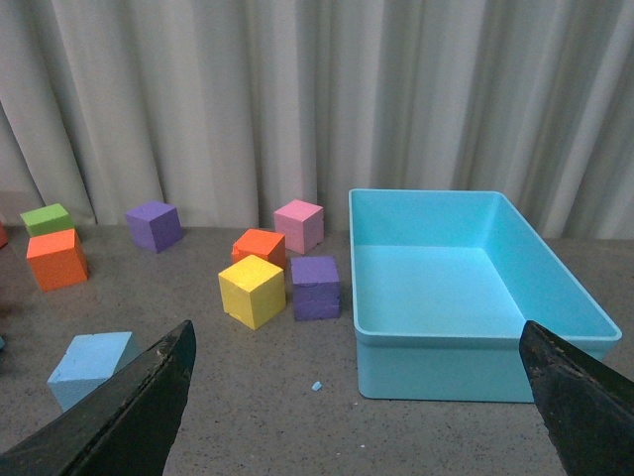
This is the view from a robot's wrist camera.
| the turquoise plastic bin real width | 279 millimeters |
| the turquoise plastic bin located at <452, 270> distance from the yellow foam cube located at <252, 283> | 313 millimeters |
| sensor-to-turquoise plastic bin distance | 605 millimeters |
